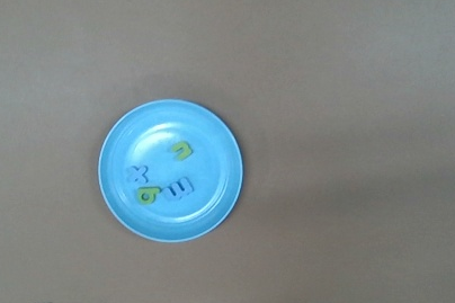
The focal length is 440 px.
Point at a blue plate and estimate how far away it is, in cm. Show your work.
Pixel: (170, 160)
Edges: (99, 170), (242, 170)
Size in pixels = 242 − 99 = 143 px
True size ≈ 19.9 cm
Depth = focal length × true size ÷ size in pixels = 440 × 19.9 ÷ 143 = 61.2 cm
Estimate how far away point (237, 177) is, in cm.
61.1
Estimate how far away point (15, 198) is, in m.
0.63
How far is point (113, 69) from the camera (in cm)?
61.0
